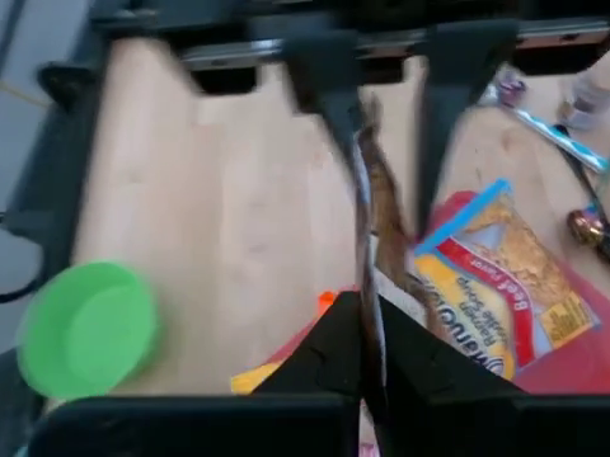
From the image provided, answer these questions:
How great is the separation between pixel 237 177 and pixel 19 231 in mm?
597

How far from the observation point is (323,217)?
0.42 metres

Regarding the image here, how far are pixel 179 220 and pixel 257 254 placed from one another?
0.311 feet

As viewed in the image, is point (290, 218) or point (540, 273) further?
point (290, 218)

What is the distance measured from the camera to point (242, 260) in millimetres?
410

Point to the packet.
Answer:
(366,216)

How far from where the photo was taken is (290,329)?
0.38 m

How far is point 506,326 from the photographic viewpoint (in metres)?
0.29

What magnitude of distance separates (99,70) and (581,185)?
1.848 feet

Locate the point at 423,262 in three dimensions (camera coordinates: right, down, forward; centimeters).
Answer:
(9.1, 2.6, 31.4)

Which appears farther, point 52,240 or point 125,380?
point 52,240

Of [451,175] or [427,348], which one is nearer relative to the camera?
[427,348]

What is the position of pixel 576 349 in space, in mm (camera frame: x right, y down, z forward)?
(225, 101, 331)

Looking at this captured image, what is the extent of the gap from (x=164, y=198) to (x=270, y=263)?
5.60 inches

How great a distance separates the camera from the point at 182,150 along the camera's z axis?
1.542 feet

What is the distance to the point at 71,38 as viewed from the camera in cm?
184.7

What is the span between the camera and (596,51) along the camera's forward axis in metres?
0.17

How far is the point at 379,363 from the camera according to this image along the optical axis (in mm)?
79
